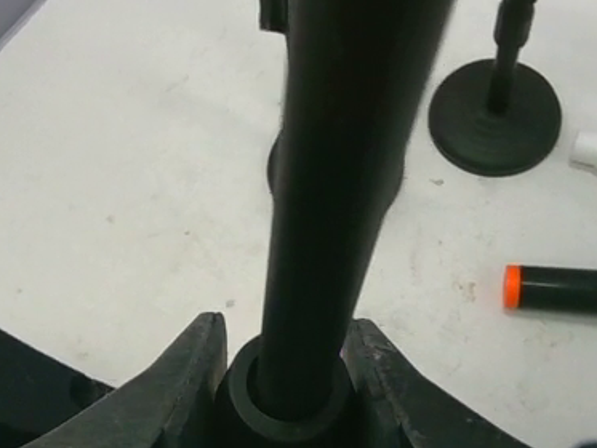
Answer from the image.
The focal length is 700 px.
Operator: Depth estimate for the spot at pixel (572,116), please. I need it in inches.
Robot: That's 23.3 inches.
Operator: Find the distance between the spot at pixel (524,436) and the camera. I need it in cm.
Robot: That's 49.3 centimetres.
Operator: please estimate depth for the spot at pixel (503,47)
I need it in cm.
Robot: Somewhere near 49.7 centimetres.
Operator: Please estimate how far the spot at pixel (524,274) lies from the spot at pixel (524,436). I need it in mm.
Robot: I'd say 116 millimetres.
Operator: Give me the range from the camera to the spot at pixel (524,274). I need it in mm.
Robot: 511 millimetres, roughly.
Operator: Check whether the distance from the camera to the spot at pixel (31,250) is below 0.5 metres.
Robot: No.
